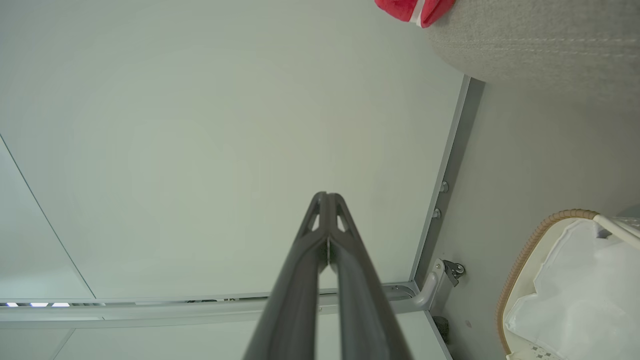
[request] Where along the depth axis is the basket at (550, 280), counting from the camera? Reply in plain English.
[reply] Its depth is about 37.0 centimeters.
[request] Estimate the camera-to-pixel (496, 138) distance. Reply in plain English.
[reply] Roughly 60.0 centimeters.
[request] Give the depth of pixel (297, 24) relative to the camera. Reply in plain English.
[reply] The depth is 53.6 centimeters.
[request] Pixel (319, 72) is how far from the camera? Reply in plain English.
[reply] That's 58.4 centimeters.
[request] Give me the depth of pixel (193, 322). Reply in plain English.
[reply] Estimated at 76.4 centimeters.
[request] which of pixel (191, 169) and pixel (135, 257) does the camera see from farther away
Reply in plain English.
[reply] My answer is pixel (135, 257).
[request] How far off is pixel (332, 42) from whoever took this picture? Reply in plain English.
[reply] Roughly 55.6 centimeters.
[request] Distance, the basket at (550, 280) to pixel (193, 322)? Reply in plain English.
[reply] That's roughly 91.1 centimeters.
